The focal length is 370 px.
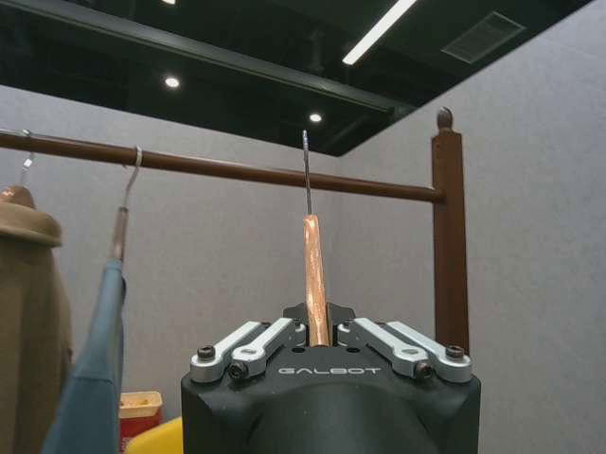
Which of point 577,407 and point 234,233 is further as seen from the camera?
point 234,233

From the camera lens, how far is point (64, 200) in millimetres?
1117

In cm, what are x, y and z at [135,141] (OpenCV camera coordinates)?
(-52.0, -28.1, 117.5)

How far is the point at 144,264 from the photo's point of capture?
1.145m

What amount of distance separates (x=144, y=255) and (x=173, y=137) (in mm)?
395

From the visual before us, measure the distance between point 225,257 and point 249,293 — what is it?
14.7 centimetres

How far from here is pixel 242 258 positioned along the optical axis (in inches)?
50.30

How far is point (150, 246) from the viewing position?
1.160 m

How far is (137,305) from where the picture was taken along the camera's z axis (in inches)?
43.94

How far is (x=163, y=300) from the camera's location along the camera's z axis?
3.780 ft

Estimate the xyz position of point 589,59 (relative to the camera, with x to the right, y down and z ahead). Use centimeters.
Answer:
(55.3, -32.5, 70.1)

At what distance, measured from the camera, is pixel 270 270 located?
1.311 meters

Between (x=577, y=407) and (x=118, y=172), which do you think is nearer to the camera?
(x=577, y=407)

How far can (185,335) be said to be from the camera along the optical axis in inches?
45.65

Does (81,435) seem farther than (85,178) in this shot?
No

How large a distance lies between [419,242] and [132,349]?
2.943 feet

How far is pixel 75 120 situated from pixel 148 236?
1.319 ft
